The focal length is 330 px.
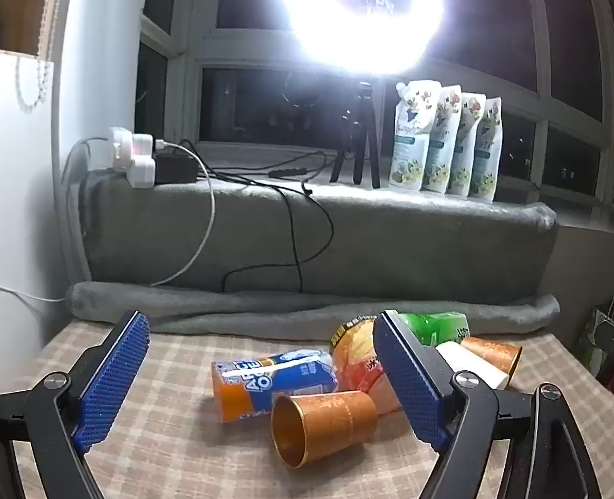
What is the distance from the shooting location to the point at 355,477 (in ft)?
0.81

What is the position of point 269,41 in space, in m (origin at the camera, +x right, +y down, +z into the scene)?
(-0.111, -0.724, 0.966)

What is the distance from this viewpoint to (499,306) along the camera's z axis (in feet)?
1.56

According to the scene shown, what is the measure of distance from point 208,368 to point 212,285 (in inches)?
5.28

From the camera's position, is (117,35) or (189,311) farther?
(117,35)

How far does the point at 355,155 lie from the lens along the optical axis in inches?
19.96

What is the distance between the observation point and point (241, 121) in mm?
1115

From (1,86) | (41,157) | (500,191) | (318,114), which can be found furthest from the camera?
(500,191)

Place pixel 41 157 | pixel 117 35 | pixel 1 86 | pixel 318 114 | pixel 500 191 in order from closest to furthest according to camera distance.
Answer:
pixel 1 86 → pixel 41 157 → pixel 117 35 → pixel 318 114 → pixel 500 191

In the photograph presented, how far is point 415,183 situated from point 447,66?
0.82 m

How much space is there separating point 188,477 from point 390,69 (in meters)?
0.59

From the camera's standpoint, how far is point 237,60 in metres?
0.98

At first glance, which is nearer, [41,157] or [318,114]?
[41,157]

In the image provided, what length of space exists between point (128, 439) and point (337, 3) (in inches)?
25.61

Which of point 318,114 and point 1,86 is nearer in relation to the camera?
point 1,86

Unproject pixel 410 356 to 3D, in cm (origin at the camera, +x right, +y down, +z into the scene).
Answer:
(2.9, 3.0, 8.5)

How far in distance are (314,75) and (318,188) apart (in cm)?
81.9

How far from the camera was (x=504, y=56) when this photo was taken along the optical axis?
3.508 ft

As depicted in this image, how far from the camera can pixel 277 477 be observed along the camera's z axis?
0.24 m

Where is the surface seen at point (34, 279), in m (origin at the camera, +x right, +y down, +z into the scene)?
(-0.391, 0.053, 0.349)

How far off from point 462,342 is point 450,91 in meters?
0.48

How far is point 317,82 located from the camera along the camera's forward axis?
107.8 cm

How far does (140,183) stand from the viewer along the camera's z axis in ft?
1.26
